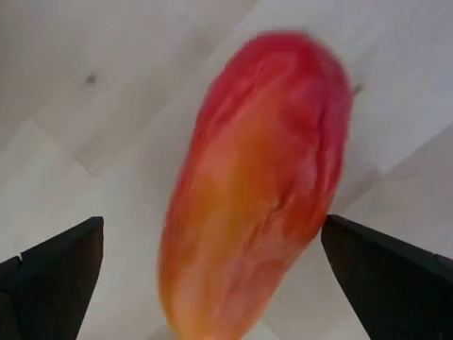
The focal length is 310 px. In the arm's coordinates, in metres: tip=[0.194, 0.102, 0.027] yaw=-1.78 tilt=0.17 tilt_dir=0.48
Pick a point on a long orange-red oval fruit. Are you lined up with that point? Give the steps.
Long orange-red oval fruit: at (260, 175)
Where the gripper would land: (211, 226)
Error right in the image ≈ 0.014 m
Error up in the image ≈ 0.021 m
Image right, in the arm's axes = (cos(yaw), sin(yaw)) = (cos(-1.78), sin(-1.78)) = (-0.208, -0.978)
Image up, in the arm's axes = (-sin(yaw), cos(yaw)) = (0.978, -0.208)
Move = error right × image right + error up × image up = 0.014 × (-0.208, -0.978) + 0.021 × (0.978, -0.208) = (0.018, -0.018) m
Target = tip + move = (0.194, 0.102) + (0.018, -0.018) = (0.212, 0.084) m
Length of the move = √(0.018² + (-0.018)²) = 0.025 m
Lined up (within 0.02 m)? 0.025 ≥ 0.02, so no
